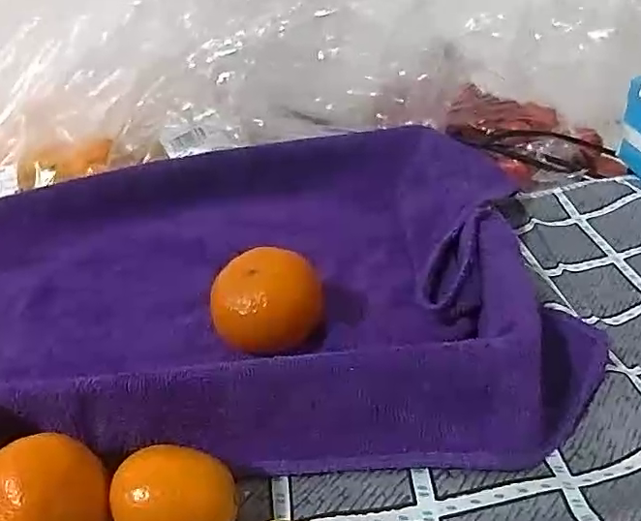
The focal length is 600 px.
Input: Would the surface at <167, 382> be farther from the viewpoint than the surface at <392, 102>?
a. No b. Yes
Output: a. No
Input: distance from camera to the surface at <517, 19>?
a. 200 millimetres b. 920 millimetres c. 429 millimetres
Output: c. 429 millimetres
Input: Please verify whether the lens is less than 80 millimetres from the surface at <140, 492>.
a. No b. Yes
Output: a. No
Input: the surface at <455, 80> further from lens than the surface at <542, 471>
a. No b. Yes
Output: b. Yes
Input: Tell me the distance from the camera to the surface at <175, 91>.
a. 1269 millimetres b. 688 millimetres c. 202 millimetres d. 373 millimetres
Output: d. 373 millimetres
